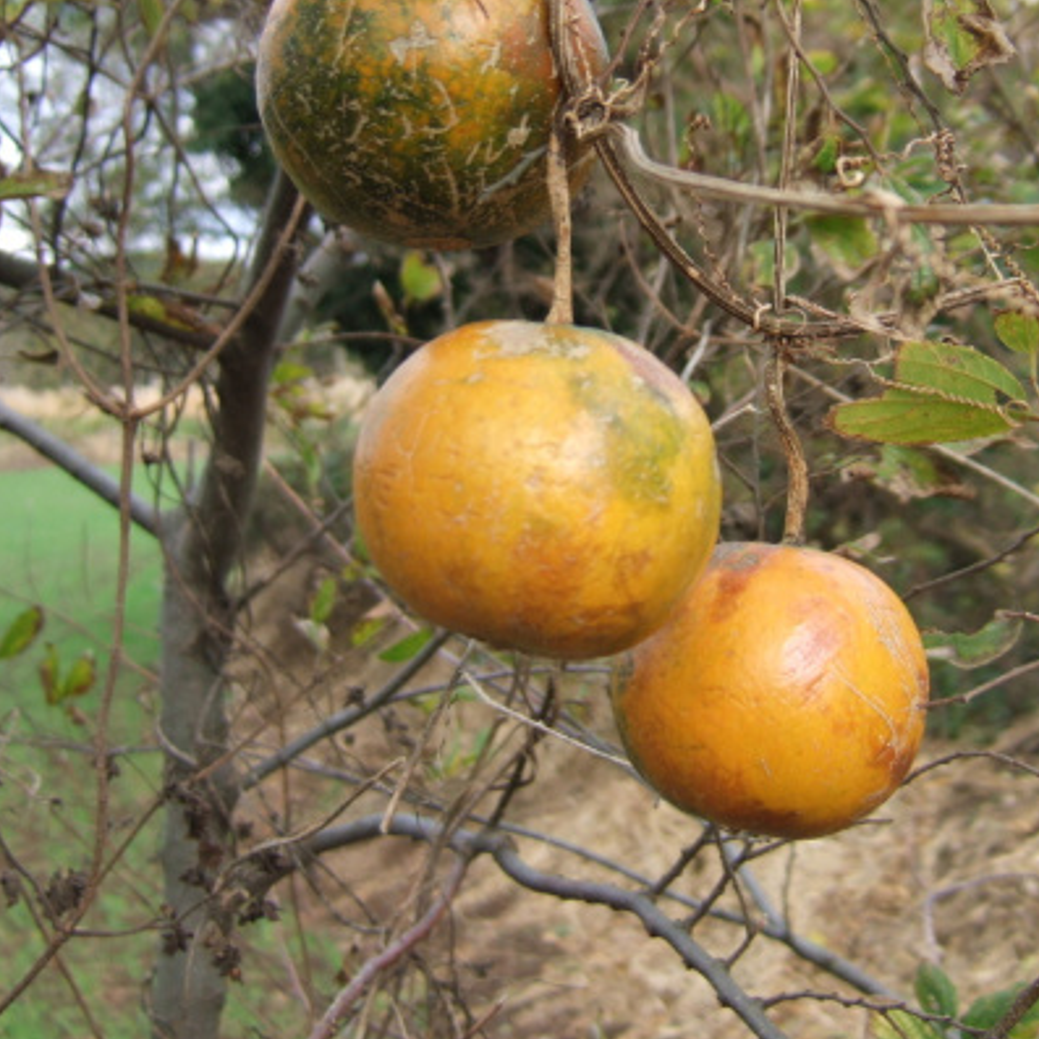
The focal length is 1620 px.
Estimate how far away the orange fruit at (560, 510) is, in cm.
34.2
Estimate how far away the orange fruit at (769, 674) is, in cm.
38.3
